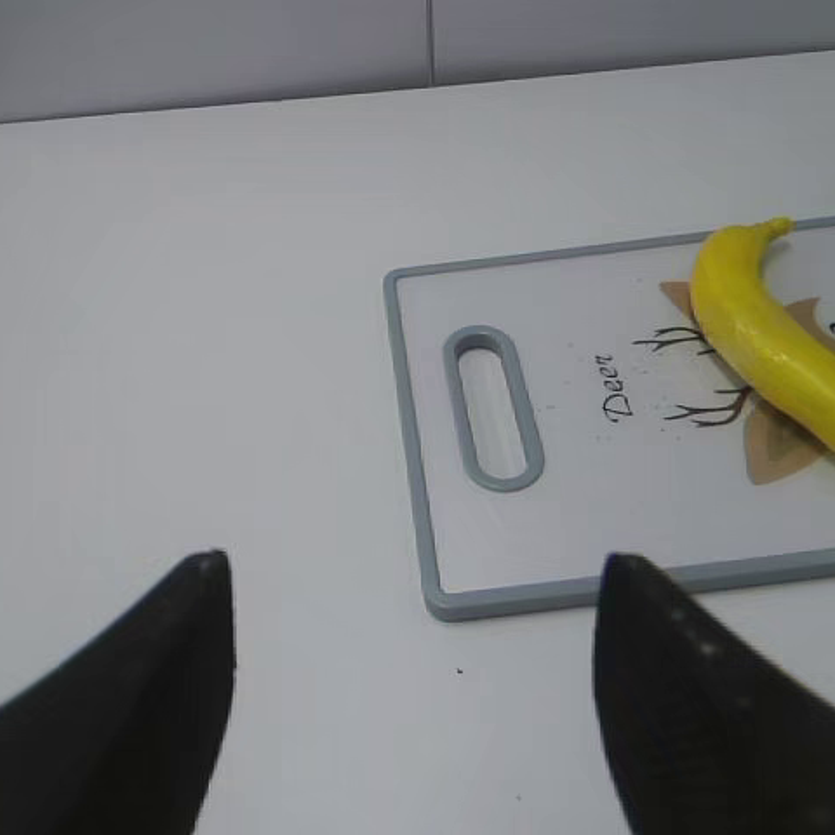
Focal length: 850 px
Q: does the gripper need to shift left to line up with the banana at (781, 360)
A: no
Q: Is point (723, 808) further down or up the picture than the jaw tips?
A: Point (723, 808) is further down in the picture.
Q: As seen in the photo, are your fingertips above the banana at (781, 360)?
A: No.
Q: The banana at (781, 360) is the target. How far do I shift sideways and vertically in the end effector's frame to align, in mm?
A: Shift 179 mm right and 58 mm down.
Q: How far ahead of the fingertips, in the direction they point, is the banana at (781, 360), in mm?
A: Close to 290 mm.
